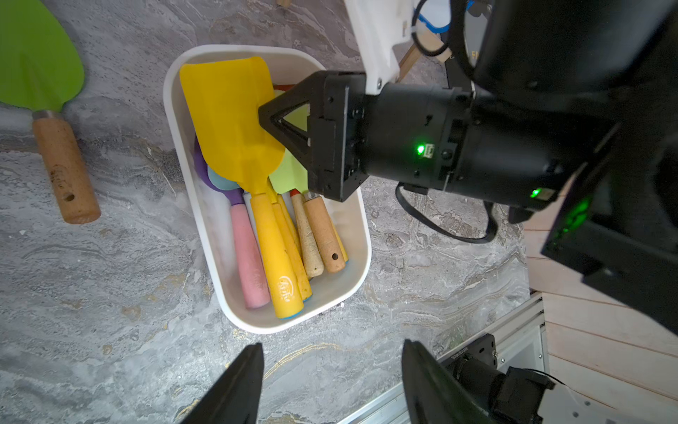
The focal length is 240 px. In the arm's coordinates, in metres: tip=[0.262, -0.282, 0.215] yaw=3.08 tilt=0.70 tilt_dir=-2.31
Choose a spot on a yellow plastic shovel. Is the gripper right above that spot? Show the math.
Yellow plastic shovel: pixel (235, 121)
Spot straight below the gripper: (258, 279)
Offset right in the picture ≈ -0.028 m
Offset up in the picture ≈ 0.124 m
Picture right, in the arm's axes = (cos(yaw), sin(yaw)) = (cos(3.08), sin(3.08)) = (-0.998, 0.062)
Picture up, in the arm's axes = (-sin(yaw), cos(yaw)) = (-0.062, -0.998)
Move = offset right × picture right + offset up × picture up = -0.028 × (-0.998, 0.062) + 0.124 × (-0.062, -0.998) = (0.020, -0.125) m
New position = tip + move = (0.262, -0.282) + (0.020, -0.125) = (0.282, -0.407) m
Length of the move = √(0.020² + (-0.125)²) = 0.127 m
Lined up (within 0.02 m)? 0.127 ≥ 0.02, so no
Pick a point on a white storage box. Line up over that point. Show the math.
White storage box: pixel (176, 121)
Spot straight below the gripper: (258, 279)
Offset right in the picture ≈ -0.069 m
Offset up in the picture ≈ 0.126 m
Picture right, in the arm's axes = (cos(yaw), sin(yaw)) = (cos(3.08), sin(3.08)) = (-0.998, 0.062)
Picture up, in the arm's axes = (-sin(yaw), cos(yaw)) = (-0.062, -0.998)
Move = offset right × picture right + offset up × picture up = -0.069 × (-0.998, 0.062) + 0.126 × (-0.062, -0.998) = (0.061, -0.130) m
New position = tip + move = (0.262, -0.282) + (0.061, -0.130) = (0.323, -0.412) m
Length of the move = √(0.061² + (-0.130)²) = 0.144 m
Lined up before moving (within 0.02 m)? 0.144 ≥ 0.02, so no
